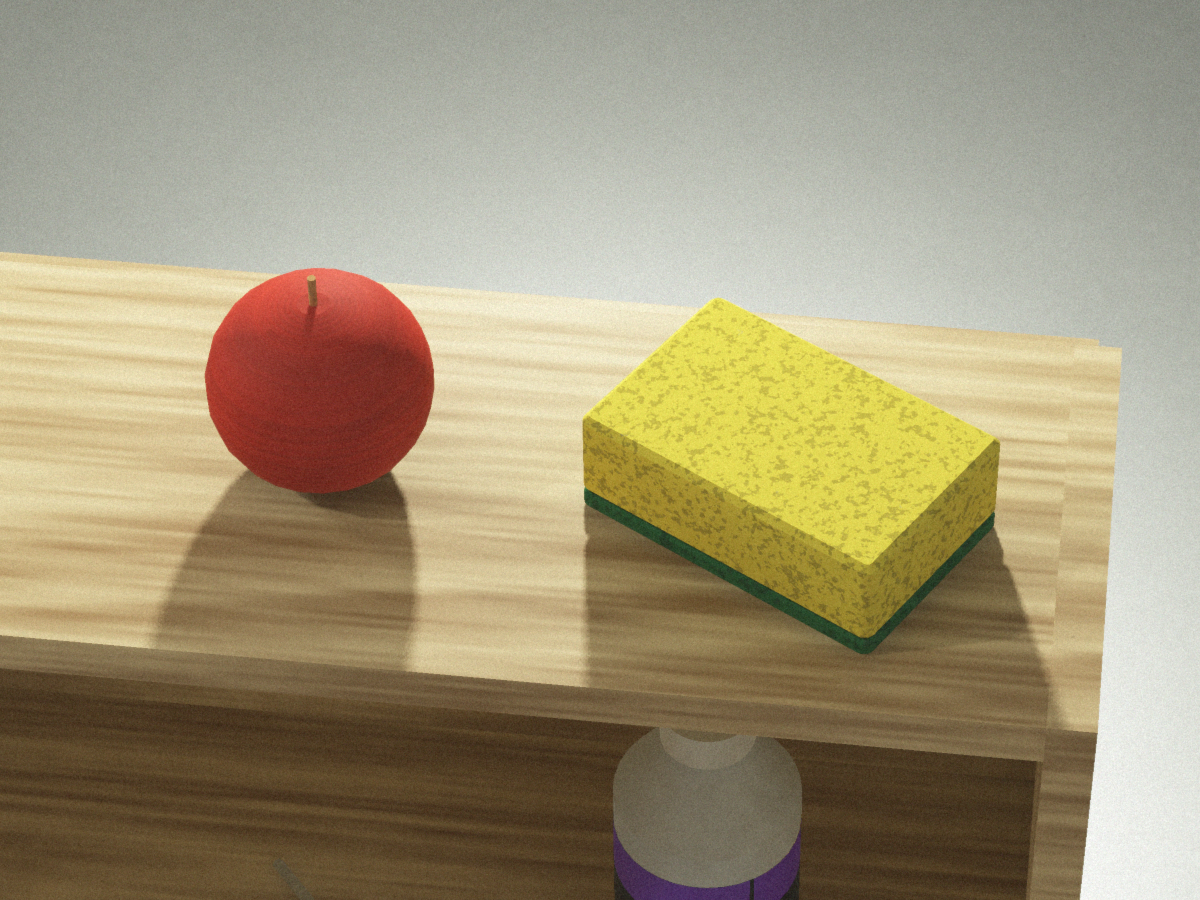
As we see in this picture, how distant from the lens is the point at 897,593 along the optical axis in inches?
47.80

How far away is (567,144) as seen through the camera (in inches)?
79.94

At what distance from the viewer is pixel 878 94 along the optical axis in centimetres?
205.4

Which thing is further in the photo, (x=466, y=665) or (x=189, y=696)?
(x=189, y=696)

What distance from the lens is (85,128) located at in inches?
80.45

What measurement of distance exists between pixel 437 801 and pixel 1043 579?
29.5 cm

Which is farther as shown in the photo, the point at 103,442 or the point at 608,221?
the point at 608,221

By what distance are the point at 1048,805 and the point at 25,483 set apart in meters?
0.321

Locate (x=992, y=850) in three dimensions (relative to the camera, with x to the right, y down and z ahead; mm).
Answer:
(133, 136, 1433)

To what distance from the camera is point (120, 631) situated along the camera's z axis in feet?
4.031

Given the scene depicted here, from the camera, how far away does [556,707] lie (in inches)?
47.99

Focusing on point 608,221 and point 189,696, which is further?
point 608,221

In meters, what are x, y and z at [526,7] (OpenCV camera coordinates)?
(-0.037, -0.221, 2.104)

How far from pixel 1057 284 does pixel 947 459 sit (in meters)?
0.746

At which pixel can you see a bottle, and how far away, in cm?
(706, 818), 131.2 cm

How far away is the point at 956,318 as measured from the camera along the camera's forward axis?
194.1cm

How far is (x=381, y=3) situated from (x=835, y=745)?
75.4 cm

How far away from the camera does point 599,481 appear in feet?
4.100
